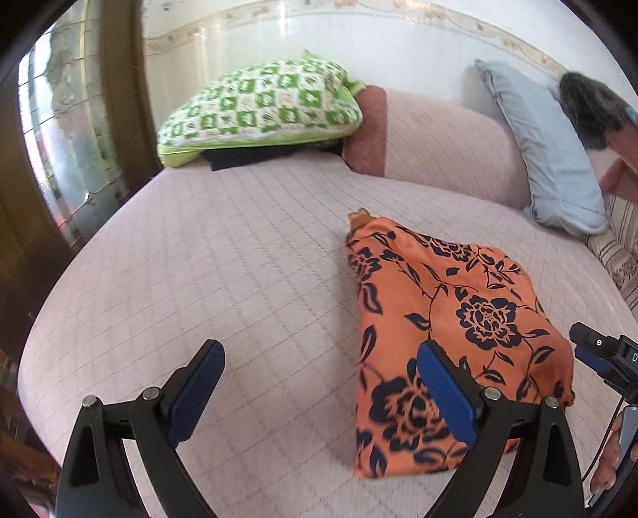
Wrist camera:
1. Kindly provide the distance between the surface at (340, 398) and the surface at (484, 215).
52.7 cm
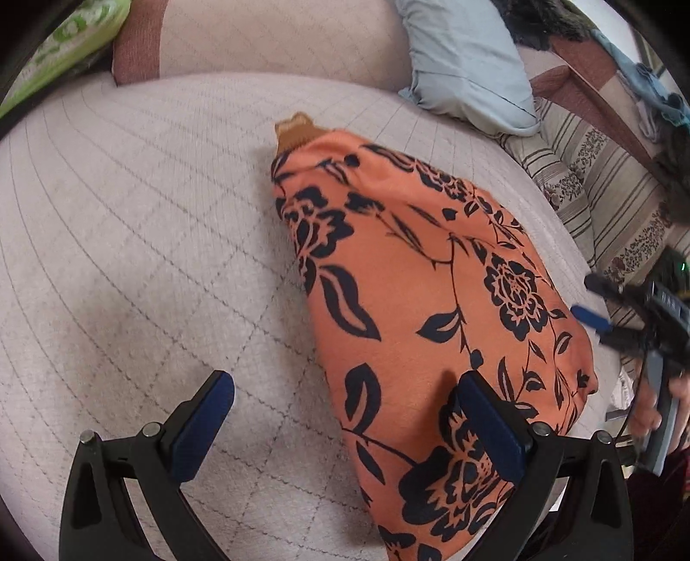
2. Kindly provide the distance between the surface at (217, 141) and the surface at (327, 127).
15.0 cm
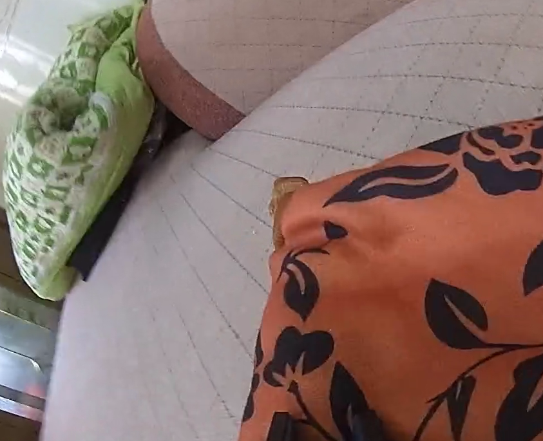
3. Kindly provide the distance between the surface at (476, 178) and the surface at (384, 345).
6.7 cm
